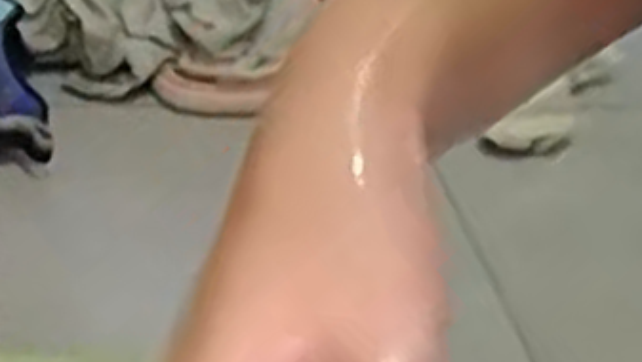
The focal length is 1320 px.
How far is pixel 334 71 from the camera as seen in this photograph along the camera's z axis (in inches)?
12.79

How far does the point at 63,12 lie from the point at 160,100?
0.089m

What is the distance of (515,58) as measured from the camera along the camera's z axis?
348mm

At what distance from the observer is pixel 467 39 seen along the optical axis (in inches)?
12.99

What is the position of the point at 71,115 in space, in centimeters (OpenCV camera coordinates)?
(-16.2, -4.3, 85.0)

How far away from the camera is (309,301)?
29.4cm

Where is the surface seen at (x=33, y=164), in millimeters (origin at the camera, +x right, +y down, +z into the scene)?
(-180, -10, 814)

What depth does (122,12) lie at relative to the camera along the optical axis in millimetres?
920

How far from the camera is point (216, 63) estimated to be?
909mm

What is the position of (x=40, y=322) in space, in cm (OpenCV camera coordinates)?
(-16.2, 8.2, 75.2)

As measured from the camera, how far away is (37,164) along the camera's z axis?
0.813 metres

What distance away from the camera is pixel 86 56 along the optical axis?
89.3 cm

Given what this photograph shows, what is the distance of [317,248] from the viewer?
0.301 metres
